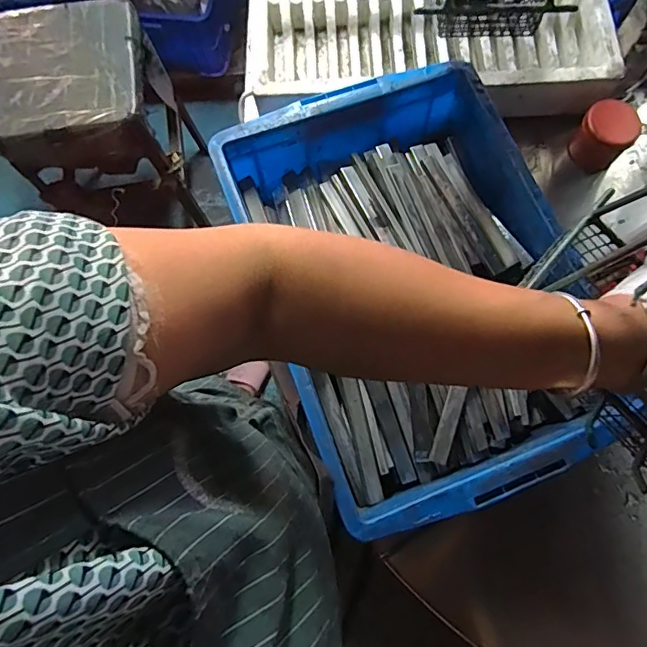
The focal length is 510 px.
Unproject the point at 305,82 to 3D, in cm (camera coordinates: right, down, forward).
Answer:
(-2.6, -34.8, 72.3)

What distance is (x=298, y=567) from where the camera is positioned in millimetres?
297

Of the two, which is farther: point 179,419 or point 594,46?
point 594,46

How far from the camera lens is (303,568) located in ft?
0.985

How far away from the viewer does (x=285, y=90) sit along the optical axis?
0.722 meters

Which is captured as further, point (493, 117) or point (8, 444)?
point (493, 117)

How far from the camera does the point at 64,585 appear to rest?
16.8 centimetres

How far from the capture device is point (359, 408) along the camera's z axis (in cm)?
60.9

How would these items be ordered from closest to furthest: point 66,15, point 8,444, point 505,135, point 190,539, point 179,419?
point 8,444 < point 190,539 < point 179,419 < point 505,135 < point 66,15

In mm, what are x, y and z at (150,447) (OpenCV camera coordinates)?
(-78, 56, 241)

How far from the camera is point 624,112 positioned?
0.712 m

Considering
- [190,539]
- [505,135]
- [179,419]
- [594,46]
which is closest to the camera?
[190,539]

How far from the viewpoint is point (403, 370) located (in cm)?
30.5

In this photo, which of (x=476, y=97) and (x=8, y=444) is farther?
(x=476, y=97)

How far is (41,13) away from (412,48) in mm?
699

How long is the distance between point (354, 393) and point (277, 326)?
1.164ft

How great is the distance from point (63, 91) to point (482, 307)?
0.941 meters

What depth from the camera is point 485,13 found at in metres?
0.474

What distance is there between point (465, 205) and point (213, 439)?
477 mm

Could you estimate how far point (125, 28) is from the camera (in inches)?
36.86

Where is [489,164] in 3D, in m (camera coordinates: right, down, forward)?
(0.218, -0.208, 0.645)

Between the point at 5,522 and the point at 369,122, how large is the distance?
0.612 meters

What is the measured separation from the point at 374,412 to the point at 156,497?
400mm
